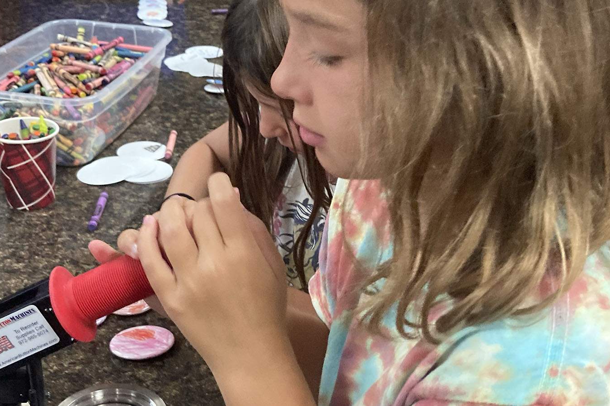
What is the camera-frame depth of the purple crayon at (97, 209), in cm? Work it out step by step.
Edge pixels: (105, 191), (90, 231)
True size parallel to the image plane ≈ 5.2 cm
Apparent size = √((105 − 90)² + (231 − 191)²) = 43 px
Focal length ≈ 810 px
Depth = focal length × true size ÷ apparent size = 810 × 5.2 ÷ 43 = 98.0 cm
